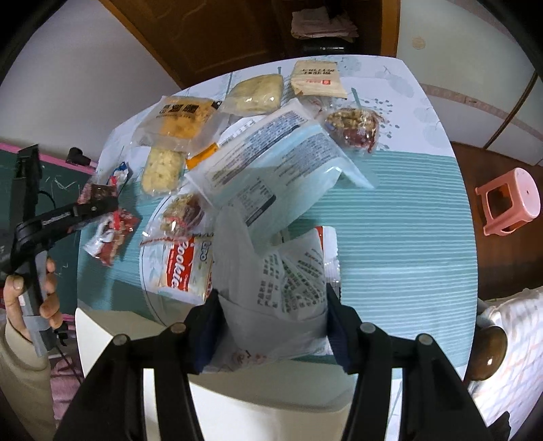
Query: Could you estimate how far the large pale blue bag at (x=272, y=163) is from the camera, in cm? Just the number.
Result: 16.1
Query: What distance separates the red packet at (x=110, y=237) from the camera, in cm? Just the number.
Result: 21.1
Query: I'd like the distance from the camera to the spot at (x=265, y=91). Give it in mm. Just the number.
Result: 190
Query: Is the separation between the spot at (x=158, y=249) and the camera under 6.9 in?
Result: no
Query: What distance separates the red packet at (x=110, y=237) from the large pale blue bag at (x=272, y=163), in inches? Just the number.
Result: 8.9
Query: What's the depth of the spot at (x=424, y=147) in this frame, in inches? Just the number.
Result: 6.6
